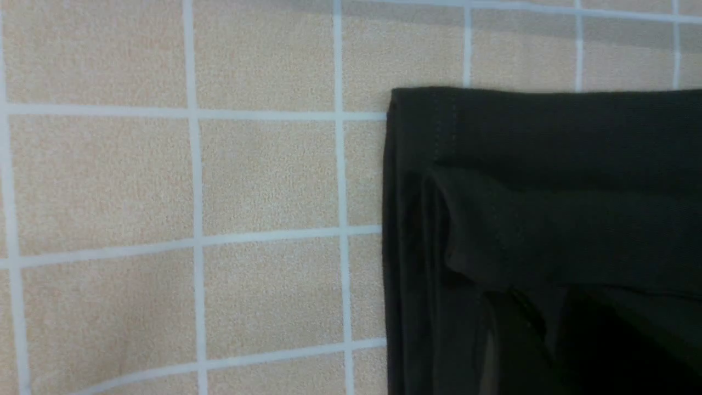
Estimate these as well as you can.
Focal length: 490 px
What is the distance between the camera and the surface at column 237, row 220?
[A] 4 inches [B] 15 inches [C] 10 inches [D] 6 inches
D
Which is more close to camera, the surface at column 437, row 33 or the surface at column 18, row 145?
[A] the surface at column 437, row 33 [B] the surface at column 18, row 145
B
Distance of the surface at column 242, row 210 from camera < 9 inches?
[A] No [B] Yes
B
Where along the depth axis is the surface at column 516, row 207, counting from the camera?
[A] 7 inches [B] 3 inches
A
depth from camera for the surface at column 530, row 264
[A] 7 inches [B] 4 inches
A
